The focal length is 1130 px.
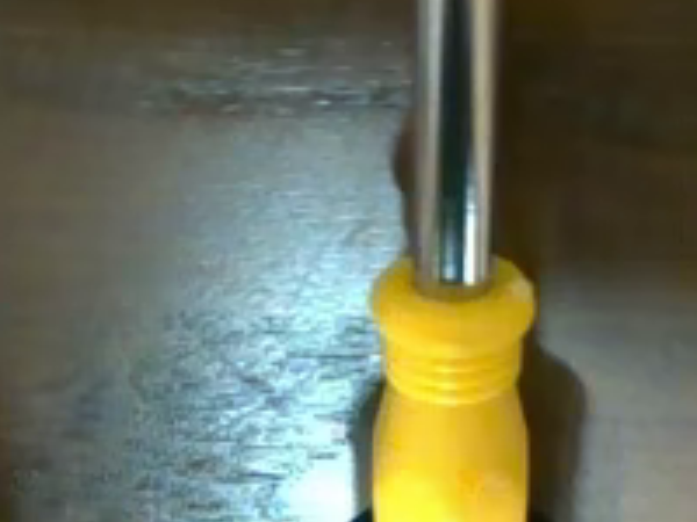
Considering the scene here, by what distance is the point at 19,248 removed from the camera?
0.08 metres

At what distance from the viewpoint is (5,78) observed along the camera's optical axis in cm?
7.6

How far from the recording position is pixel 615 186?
0.08 metres

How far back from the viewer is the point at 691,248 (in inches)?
3.09

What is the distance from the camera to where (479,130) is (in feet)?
0.21

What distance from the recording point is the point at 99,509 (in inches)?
3.71

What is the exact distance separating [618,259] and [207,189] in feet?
0.10

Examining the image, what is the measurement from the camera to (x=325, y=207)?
0.08 m

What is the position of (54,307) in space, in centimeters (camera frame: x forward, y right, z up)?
(8.4, -2.1, -0.3)

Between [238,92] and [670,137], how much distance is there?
2.9 cm

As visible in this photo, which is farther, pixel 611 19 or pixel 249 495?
pixel 249 495

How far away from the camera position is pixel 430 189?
0.219 ft

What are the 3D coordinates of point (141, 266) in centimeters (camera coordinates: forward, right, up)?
(8.2, -1.5, 0.0)

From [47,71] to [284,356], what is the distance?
0.03 m

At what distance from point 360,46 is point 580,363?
0.03 m

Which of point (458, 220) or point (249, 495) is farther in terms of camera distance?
point (249, 495)
